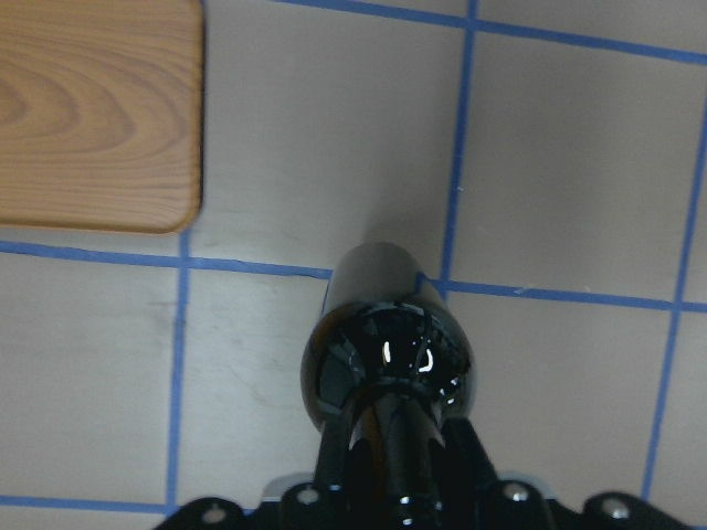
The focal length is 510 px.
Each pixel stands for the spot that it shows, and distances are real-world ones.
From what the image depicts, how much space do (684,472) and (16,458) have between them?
2.182 feet

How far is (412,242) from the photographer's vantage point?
1.577ft

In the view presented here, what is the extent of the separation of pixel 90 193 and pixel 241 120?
147 mm

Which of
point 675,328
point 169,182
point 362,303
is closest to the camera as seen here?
point 362,303

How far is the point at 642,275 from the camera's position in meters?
0.51

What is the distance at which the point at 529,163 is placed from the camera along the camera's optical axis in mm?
484

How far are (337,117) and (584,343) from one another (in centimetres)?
32.7

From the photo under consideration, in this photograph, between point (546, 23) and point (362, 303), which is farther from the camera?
point (546, 23)

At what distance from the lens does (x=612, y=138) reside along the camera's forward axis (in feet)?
1.60

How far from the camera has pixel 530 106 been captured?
0.48 meters

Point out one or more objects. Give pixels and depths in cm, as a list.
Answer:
- bottle (386,353): 19.4 cm
- tray (93,109): 44.1 cm

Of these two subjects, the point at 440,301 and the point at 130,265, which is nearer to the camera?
the point at 440,301

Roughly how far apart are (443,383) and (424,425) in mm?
42

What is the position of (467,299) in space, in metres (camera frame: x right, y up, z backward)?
(0.105, -0.035, -0.493)

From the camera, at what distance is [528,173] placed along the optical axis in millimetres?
484

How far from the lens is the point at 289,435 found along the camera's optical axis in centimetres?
49.2

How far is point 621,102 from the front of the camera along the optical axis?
1.591 ft

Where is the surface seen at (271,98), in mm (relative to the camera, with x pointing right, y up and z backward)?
(-78, 147, -456)
